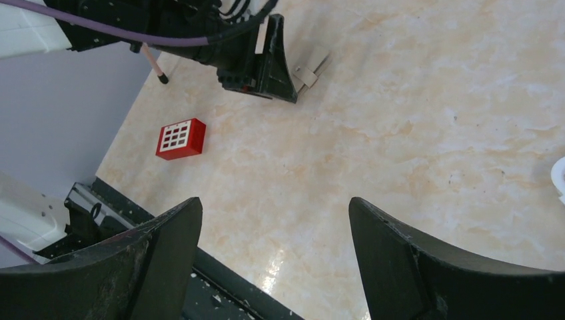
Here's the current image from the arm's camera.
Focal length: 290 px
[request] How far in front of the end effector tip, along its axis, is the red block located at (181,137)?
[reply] Roughly 31.2 centimeters ahead of the tips.
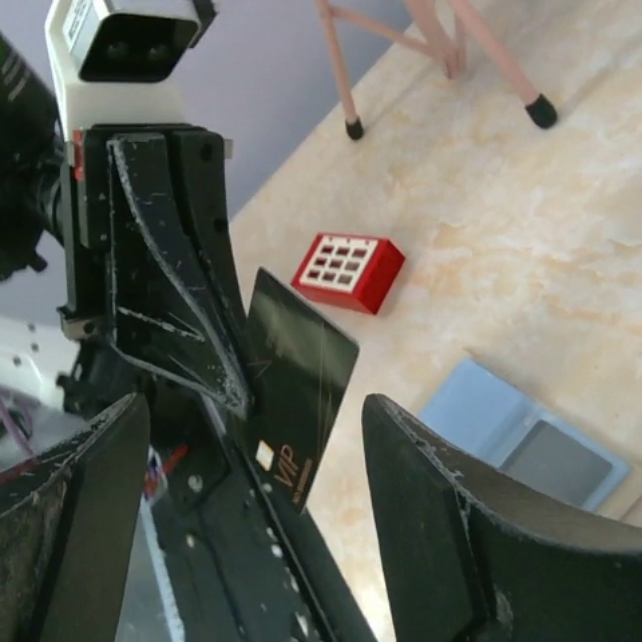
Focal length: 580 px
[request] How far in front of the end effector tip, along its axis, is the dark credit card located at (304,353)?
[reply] Roughly 4.2 centimeters ahead of the tips.
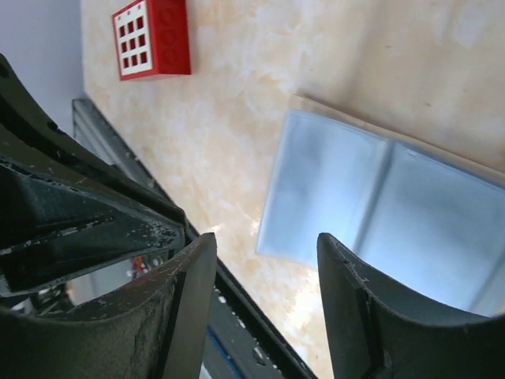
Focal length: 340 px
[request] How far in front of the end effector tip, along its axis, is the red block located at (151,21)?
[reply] Roughly 20.9 centimeters ahead of the tips.
